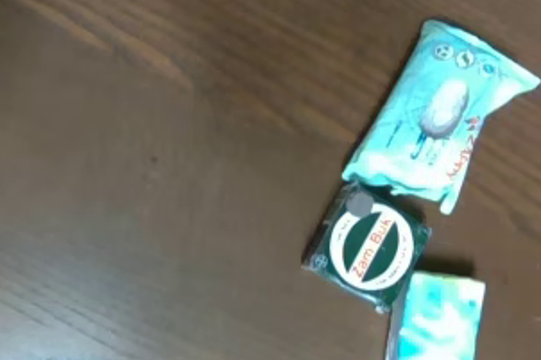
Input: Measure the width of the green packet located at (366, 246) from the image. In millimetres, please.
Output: Close to 66 millimetres.
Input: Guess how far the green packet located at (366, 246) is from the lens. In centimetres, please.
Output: Roughly 37.7 centimetres.
